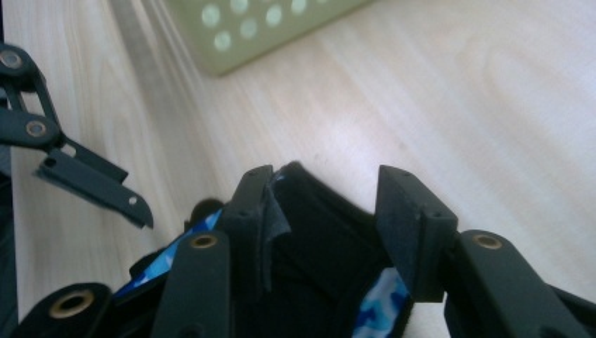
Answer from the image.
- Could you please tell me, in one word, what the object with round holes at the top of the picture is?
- Basket
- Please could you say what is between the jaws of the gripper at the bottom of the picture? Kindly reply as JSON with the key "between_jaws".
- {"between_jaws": "black fabric item with blue patterned parts"}
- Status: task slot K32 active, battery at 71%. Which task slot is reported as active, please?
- K32
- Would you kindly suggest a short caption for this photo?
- Robot gripper over dark fabric
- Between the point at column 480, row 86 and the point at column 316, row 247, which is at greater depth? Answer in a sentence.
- Of the point at column 480, row 86 and the point at column 316, row 247, the more distant from the viewpoint is the point at column 480, row 86.
